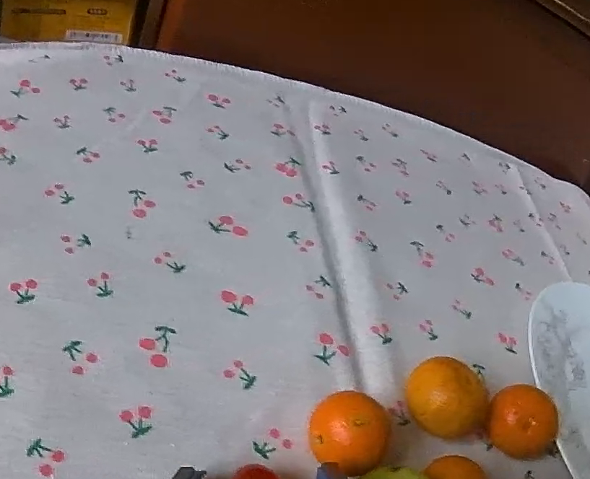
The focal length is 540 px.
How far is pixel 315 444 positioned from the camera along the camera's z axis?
6.89 inches

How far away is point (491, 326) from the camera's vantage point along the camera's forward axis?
0.28m

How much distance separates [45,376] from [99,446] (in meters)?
0.03

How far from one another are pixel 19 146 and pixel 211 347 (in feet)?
0.47

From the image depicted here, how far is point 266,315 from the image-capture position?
0.737 feet

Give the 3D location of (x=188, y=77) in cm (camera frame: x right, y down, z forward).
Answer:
(-6.7, -10.8, 33.7)

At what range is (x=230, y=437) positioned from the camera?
179mm

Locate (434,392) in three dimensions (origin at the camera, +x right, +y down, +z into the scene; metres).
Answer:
(0.056, 0.059, 0.201)

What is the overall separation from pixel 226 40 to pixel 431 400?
27.7 centimetres

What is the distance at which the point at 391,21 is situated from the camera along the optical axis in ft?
1.18

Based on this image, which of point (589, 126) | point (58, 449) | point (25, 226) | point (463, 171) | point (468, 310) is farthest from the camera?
point (589, 126)

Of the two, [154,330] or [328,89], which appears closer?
[154,330]

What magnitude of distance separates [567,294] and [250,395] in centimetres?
23.1

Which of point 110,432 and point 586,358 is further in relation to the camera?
point 586,358

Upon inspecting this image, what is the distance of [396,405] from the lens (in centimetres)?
21.5

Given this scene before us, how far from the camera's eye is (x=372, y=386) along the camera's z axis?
21.9 centimetres

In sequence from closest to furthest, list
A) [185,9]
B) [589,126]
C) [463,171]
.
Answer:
1. [185,9]
2. [463,171]
3. [589,126]

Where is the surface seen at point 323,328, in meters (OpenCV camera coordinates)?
(0.012, 0.038, 0.231)

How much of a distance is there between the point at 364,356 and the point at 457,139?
0.26 metres

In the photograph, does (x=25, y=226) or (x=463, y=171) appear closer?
(x=25, y=226)

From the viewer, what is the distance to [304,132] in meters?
0.34

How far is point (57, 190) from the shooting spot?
0.760 feet

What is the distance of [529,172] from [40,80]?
0.39 metres
